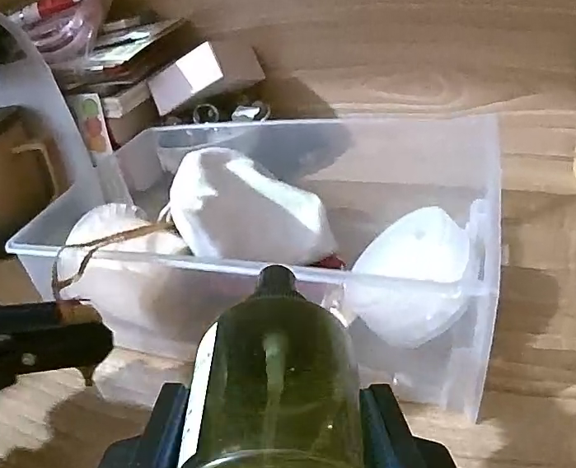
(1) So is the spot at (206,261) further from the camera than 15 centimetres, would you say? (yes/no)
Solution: yes
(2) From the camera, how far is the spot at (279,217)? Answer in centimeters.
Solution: 27.1
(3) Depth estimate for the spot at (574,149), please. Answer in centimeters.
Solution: 37.4
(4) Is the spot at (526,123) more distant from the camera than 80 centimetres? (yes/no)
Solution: no
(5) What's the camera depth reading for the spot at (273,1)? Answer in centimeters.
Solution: 40.0
